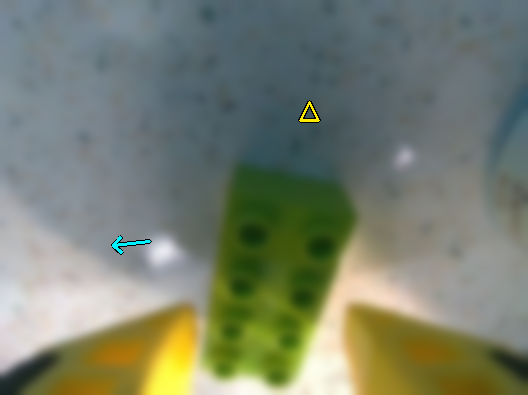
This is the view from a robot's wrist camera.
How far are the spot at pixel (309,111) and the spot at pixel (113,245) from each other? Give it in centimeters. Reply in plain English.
Around 7.3 centimeters, point to point.
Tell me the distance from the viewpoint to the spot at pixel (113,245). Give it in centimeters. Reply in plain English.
Looks like 10.3 centimeters.
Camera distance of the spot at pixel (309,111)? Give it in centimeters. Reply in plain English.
Maybe 8.3 centimeters.
